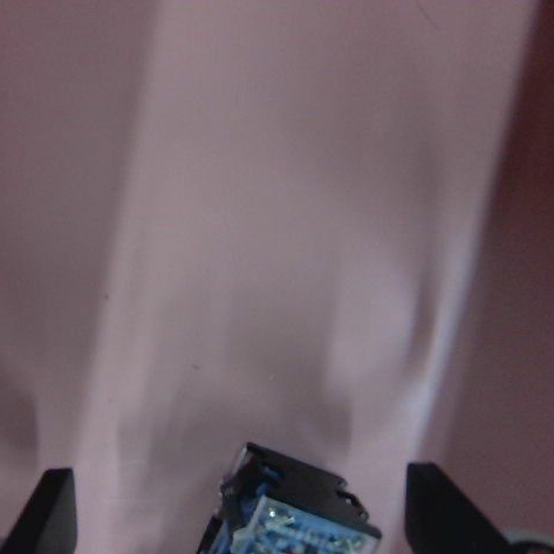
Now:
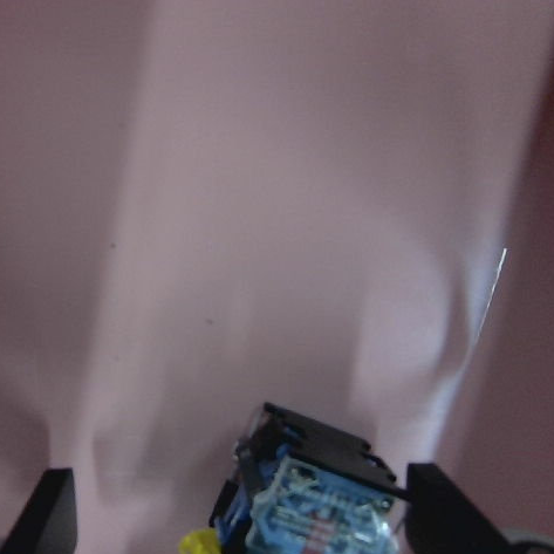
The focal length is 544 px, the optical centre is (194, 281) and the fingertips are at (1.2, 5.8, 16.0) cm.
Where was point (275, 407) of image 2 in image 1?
[257, 446]
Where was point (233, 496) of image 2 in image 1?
[217, 531]
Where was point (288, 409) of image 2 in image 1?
[269, 448]
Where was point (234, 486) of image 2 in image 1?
[218, 522]
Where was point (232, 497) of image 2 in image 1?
[216, 532]
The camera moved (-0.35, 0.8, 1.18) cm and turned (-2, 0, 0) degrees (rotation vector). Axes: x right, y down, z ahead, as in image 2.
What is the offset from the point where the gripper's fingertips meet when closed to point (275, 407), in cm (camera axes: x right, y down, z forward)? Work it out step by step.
Same point in image 1: (257, 446)
Lens distortion: small
Without the rotation = (257, 446) rotated by (2, 0, 0) degrees = (256, 425)
Parallax in x = 256 - 275 = -19 px
Pixels from centre = 256 - 194 = 62 px
Depth = (focal length · move right - pixels from centre · move ahead) / parallax = (544 · (-0.35) - 62 · 1.18) / (-19) = (-190.4 - 73.16) / (-19) = -263.56 / (-19) = 13.9 cm
Right of the camera = (x - centre x) · depth / focal length = (275 - 194) · 13.9 / 544 = 2.1 cm
Down from the camera = (y - centre y) · depth / focal length = (407 - 281) · 13.9 / 544 = 3.2 cm
Offset = (right, down, depth) - fingertips = (2.1, 3.2, 13.9) - (1.2, 5.8, 16.0) = (0.9, -2.6, -2.1) cm
If I closed now, would that point be between the fingertips? no
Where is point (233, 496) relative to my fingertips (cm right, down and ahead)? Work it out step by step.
Same point in image 1: (217, 531)
Lens distortion: small
Without the rotation = (217, 531) rotated by (2, 0, 0) degrees = (217, 508)
Parallax in x = 217 - 233 = -16 px
Pixels from centre = 217 - 194 = 23 px
Depth = (focal length · move right - pixels from centre · move ahead) / parallax = (544 · (-0.35) - 23 · 1.18) / (-16) = (-190.4 - 27.14) / (-16) = -217.54 / (-16) = 13.6 cm
Right of the camera = (x - centre x) · depth / focal length = (233 - 194) · 13.6 / 544 = 1.0 cm
Down from the camera = (y - centre y) · depth / focal length = (496 - 281) · 13.6 / 544 = 5.4 cm
Offset = (right, down, depth) - fingertips = (1.0, 5.4, 13.6) - (1.2, 5.8, 16.0) = (-0.2, -0.4, -2.4) cm
If I closed now, would that point be between the fingertips? yes
